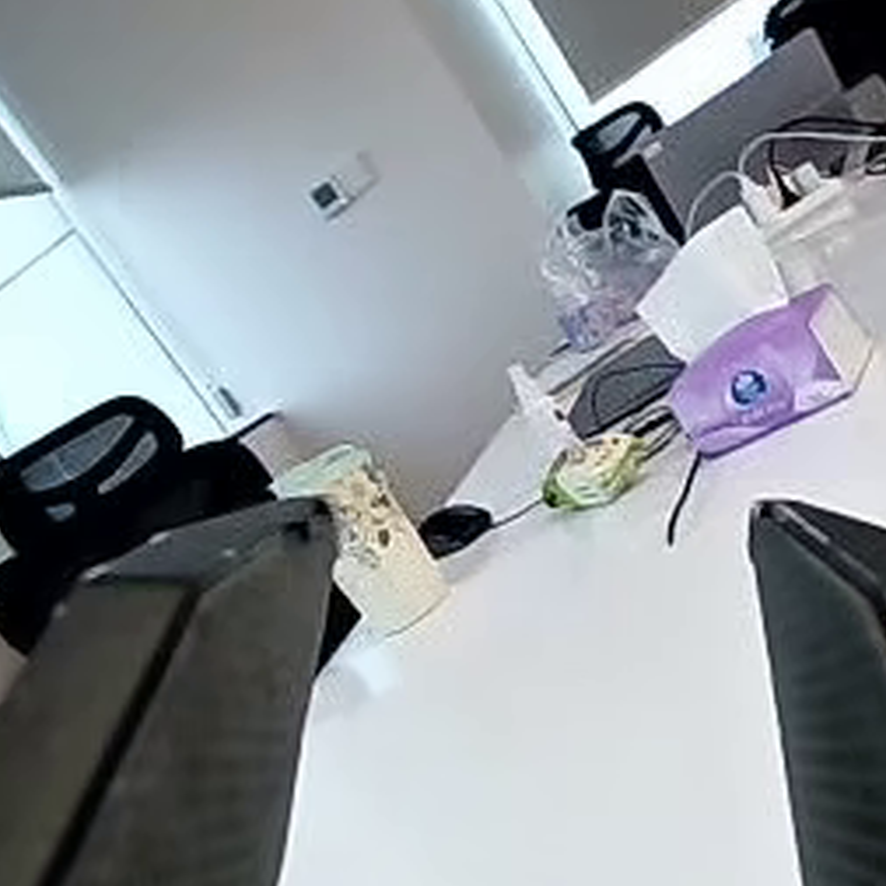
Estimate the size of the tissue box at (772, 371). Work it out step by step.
True size ≈ 14.2 cm
Opposite edges: (677, 419), (859, 328)
Size in the image = √((859 - 677)² + (419 - 328)²) = 203 px
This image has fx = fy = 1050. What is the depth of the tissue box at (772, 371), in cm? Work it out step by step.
Distance = focal length · true size / size in the image = 1050 · 14.2 / 203 = 73.4 cm
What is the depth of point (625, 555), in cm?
71.9
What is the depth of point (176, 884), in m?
0.07
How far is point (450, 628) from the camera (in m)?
0.81
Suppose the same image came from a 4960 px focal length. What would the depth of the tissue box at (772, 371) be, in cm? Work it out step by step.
Distance = focal length · true size / size in the image = 4960 · 14.2 / 203 = 347.0 cm
